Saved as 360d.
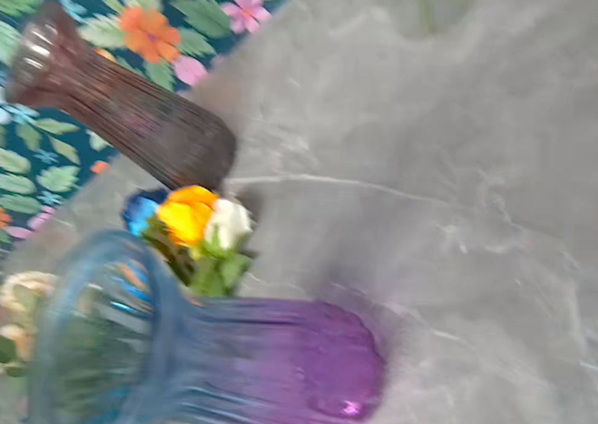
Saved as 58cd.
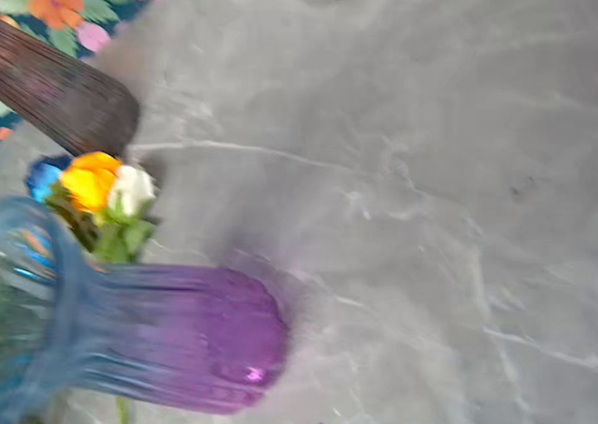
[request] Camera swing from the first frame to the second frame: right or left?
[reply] right
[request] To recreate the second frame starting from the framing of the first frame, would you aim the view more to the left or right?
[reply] right
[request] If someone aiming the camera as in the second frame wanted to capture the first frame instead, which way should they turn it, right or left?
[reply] left
